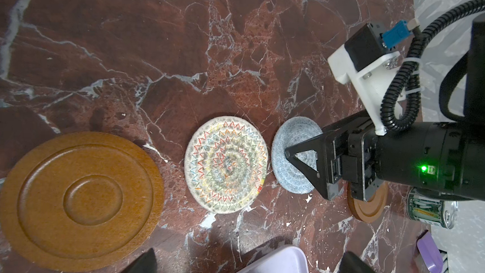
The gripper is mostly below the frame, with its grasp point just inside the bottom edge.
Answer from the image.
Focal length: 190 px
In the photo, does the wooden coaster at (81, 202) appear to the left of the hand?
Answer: yes
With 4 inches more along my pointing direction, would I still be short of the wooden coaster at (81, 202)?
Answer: no
